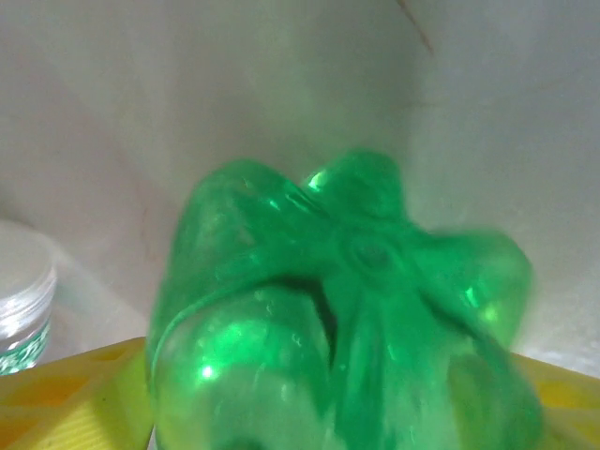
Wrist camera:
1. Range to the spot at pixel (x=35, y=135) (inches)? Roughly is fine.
4 in
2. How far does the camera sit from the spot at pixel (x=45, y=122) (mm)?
99 mm
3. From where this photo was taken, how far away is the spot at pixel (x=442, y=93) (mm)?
65 mm
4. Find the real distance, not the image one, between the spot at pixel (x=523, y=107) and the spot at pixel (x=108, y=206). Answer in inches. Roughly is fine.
4 in
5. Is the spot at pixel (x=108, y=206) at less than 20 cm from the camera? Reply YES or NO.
YES
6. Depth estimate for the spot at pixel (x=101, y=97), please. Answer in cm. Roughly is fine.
9 cm
